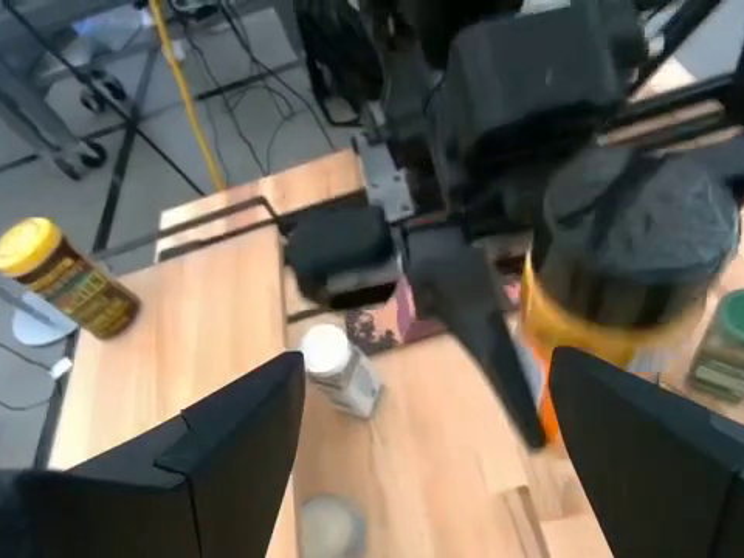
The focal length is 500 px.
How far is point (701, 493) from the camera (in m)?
0.063
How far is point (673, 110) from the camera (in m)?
0.600
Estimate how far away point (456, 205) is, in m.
0.200
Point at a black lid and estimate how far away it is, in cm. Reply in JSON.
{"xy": [637, 230], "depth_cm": 11.6}
